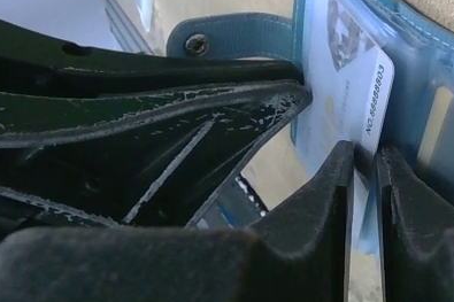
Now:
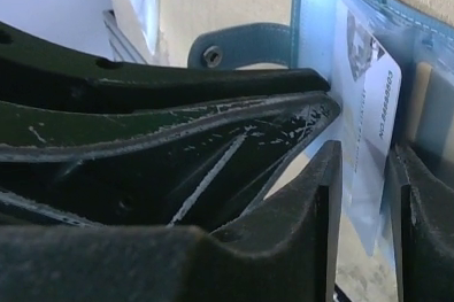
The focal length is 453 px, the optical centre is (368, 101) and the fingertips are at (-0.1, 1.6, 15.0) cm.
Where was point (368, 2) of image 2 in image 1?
[376, 8]
